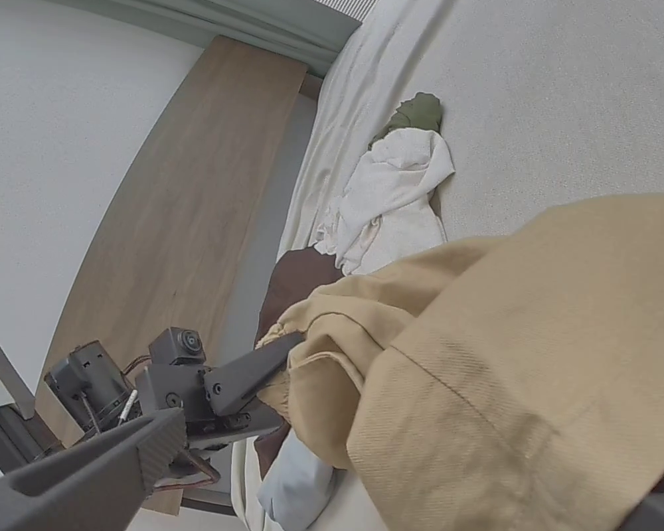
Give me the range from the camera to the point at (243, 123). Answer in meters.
Approx. 1.048 meters.

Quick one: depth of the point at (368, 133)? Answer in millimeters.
Approx. 561 millimeters.

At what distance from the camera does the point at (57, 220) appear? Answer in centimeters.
Approx. 79.3 centimeters.

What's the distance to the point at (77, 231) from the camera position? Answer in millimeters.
Approx. 809 millimeters.

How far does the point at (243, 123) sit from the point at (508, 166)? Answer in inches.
Approx. 38.6 inches.

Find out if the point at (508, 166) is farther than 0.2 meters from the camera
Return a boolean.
True

